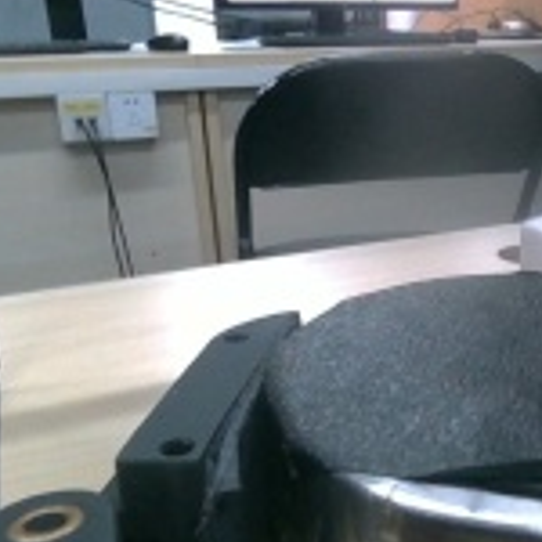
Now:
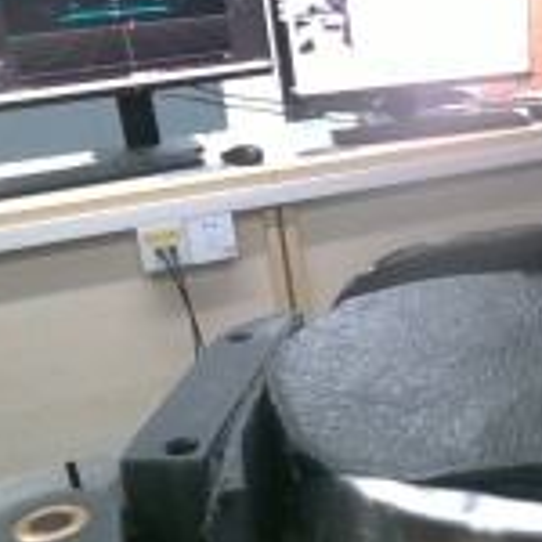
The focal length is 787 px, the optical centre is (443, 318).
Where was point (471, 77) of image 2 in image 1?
[400, 1]
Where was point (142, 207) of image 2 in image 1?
[62, 76]
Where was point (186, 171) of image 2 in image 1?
[109, 52]
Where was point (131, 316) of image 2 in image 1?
[48, 188]
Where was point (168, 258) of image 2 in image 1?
[88, 129]
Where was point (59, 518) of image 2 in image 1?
on the gripper
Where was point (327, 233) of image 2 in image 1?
hidden
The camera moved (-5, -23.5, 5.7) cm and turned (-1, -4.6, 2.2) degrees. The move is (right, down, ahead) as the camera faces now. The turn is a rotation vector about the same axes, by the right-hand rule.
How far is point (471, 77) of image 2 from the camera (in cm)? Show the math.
In image 1: (400, 1)
Lens distortion: small
With the camera's turn undone = (400, 1) rotated by (1, 4.6, -2.2) degrees = (451, -14)
Shift in y = -14 − 77 = -91 px
Pixels from centre = -14 − 318 = -332 px
Depth = (focal length × move down − pixels from centre × move ahead) / shift = (787 × (-23.5) − (-332) × 5.7) / (-91) = (-18494.5 − (-1892.4)) / (-91) = -16602.1 / (-91) = 182.4 cm
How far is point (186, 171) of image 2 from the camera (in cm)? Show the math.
In image 1: (109, 52)
Lens distortion: small
With the camera's turn undone = (109, 52) rotated by (1, 4.6, -2.2) degrees = (170, 57)
Shift in y = 57 − 171 = -114 px
Pixels from centre = 57 − 318 = -261 px
Depth = (focal length × move down − pixels from centre × move ahead) / shift = (787 × (-23.5) − (-261) × 5.7) / (-114) = (-18494.5 − (-1487.7)) / (-114) = -17006.8 / (-114) = 149.2 cm
